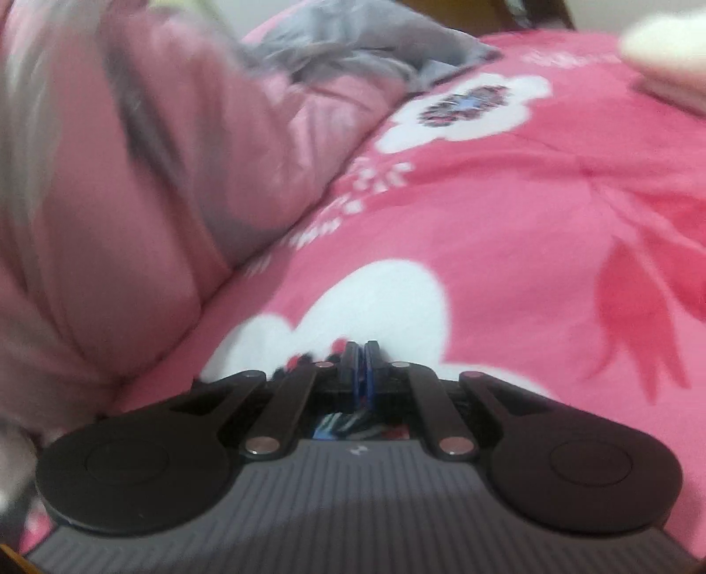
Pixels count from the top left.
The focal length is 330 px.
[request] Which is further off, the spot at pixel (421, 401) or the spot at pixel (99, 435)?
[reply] the spot at pixel (421, 401)
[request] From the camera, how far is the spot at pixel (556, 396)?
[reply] 9.6 cm
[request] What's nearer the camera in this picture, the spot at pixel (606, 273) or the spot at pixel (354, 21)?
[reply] the spot at pixel (606, 273)
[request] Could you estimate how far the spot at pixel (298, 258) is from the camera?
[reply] 26.5 cm
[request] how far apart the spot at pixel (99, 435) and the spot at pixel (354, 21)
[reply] 51.9 cm
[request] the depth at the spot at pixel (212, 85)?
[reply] 20.4 cm
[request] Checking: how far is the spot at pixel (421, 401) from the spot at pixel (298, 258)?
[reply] 20.5 cm
